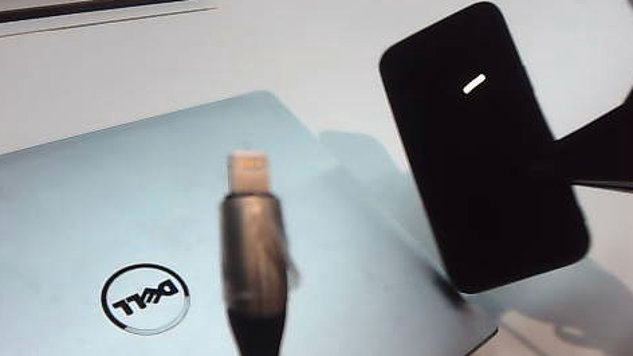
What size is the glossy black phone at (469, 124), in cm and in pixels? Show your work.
True size: about 15.7 cm
Endpoints: (432, 24), (527, 276)
Apparent size = sqrt((527 - 432)^2 + (276 - 24)^2) = 269 px
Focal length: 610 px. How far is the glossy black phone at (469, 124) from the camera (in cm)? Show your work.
Distance = focal length * true size / apparent size = 610 * 15.7 / 269 = 35.6 cm
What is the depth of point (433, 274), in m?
0.359
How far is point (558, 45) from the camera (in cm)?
68.3
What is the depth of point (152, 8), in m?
0.489
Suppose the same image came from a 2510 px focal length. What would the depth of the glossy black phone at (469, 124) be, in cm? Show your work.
Distance = focal length * true size / apparent size = 2510 * 15.7 / 269 = 146.5 cm
